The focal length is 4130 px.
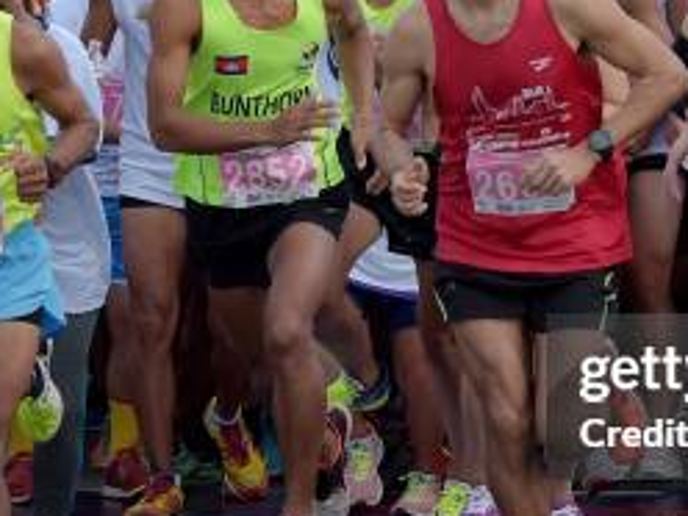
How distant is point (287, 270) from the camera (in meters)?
11.5

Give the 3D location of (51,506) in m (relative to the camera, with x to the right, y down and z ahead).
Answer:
(-0.79, 0.67, 11.14)

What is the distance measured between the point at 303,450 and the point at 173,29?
123 centimetres

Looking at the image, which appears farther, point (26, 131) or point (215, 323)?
point (215, 323)

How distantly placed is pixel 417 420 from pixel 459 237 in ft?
7.13

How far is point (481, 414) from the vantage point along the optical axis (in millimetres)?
10557

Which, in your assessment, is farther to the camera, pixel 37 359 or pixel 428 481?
pixel 428 481

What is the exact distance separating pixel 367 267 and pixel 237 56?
5.32ft

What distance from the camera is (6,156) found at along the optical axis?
1011cm

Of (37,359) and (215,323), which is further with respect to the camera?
(215,323)

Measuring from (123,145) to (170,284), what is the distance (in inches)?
18.3

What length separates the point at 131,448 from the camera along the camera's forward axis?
516 inches

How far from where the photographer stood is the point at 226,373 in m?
13.0

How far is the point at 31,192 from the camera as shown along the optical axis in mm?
10095

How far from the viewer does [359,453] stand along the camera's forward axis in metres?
12.7

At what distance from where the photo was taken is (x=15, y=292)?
10.0 metres

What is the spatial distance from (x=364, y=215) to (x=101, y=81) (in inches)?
42.9

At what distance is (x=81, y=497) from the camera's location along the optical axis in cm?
1329

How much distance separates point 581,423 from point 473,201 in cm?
81

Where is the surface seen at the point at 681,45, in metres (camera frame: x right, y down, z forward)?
(1.10, -0.69, 13.47)

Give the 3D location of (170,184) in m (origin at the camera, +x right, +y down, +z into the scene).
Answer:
(-0.52, -0.22, 12.44)
